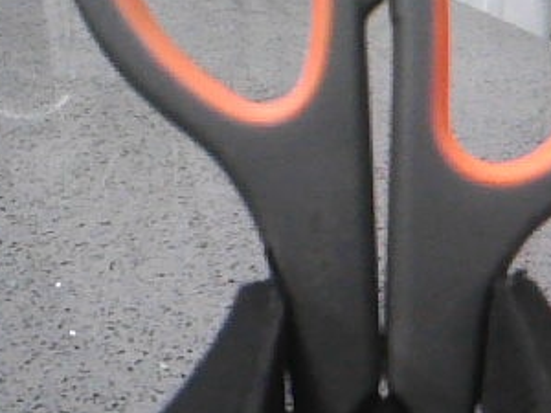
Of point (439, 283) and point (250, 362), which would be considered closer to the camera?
point (250, 362)

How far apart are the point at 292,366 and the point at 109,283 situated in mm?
273

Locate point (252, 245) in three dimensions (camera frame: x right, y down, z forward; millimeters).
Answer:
(-9, 16, 391)

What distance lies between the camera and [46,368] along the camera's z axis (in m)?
0.33

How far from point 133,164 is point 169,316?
0.13 metres

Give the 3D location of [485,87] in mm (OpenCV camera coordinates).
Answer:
(128, -72, 537)

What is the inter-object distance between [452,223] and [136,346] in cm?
23.3

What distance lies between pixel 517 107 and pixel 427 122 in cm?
41.0

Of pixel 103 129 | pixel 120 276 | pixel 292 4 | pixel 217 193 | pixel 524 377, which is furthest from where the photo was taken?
pixel 292 4

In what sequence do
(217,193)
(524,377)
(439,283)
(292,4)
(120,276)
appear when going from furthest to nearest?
(292,4) → (217,193) → (120,276) → (439,283) → (524,377)

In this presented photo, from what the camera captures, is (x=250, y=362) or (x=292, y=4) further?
(x=292, y=4)

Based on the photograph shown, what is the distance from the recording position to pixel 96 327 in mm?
348

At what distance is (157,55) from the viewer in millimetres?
119

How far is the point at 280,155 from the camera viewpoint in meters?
0.12

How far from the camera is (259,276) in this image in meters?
0.37

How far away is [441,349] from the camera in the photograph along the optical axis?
0.12 meters

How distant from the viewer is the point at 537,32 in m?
0.62

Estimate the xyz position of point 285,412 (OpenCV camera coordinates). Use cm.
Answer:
(0.1, 2.2, 10.2)

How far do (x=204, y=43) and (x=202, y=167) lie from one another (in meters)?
0.19

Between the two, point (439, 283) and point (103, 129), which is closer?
point (439, 283)

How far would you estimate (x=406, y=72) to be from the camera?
0.402 ft

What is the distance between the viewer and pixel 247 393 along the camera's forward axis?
0.09 m

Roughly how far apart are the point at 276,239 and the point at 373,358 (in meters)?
0.02
